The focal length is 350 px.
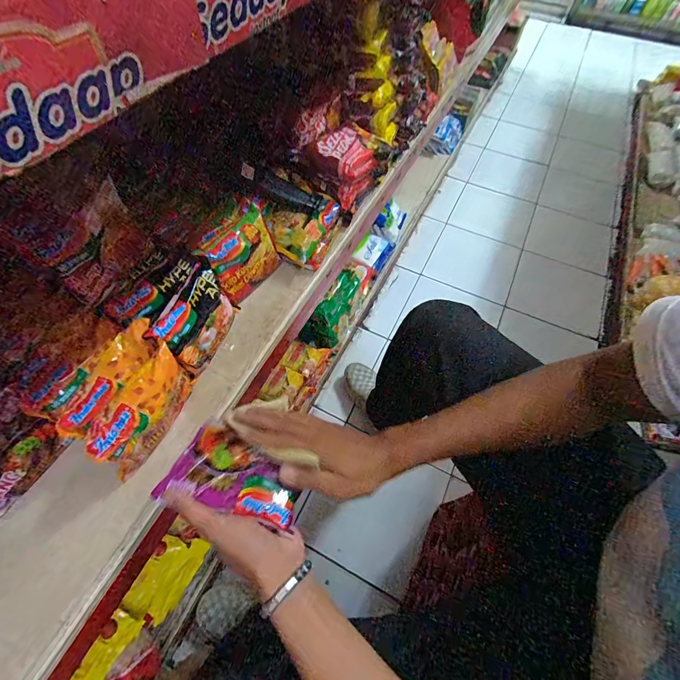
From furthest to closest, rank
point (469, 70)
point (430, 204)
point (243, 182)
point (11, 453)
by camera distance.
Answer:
point (430, 204), point (469, 70), point (243, 182), point (11, 453)

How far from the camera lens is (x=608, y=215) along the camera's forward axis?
1.480 metres

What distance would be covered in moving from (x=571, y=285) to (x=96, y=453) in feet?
5.144

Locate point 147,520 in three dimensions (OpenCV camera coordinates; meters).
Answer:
(-0.215, 0.202, 0.386)

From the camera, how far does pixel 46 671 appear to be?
0.332 meters

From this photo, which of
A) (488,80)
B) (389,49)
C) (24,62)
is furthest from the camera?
(488,80)

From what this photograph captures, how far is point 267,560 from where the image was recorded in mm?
312

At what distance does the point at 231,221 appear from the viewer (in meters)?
0.534

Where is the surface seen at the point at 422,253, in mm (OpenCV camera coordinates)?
(346, -363, 1451)

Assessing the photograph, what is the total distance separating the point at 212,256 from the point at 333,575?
720mm

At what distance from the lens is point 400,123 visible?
695 mm

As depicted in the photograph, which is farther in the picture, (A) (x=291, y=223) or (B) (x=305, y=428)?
(A) (x=291, y=223)

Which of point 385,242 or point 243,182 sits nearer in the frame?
point 243,182

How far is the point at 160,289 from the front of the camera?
453 millimetres

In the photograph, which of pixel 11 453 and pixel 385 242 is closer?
pixel 11 453

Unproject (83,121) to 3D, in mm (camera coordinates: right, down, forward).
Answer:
(-123, -105, 164)

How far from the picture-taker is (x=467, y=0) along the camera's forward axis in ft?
3.553

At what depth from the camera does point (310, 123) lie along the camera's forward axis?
0.552 meters

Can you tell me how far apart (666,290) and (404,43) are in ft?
3.237

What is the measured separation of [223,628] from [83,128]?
0.870m

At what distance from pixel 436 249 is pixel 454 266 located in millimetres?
92

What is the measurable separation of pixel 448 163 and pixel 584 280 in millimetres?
767

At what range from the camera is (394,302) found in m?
1.180
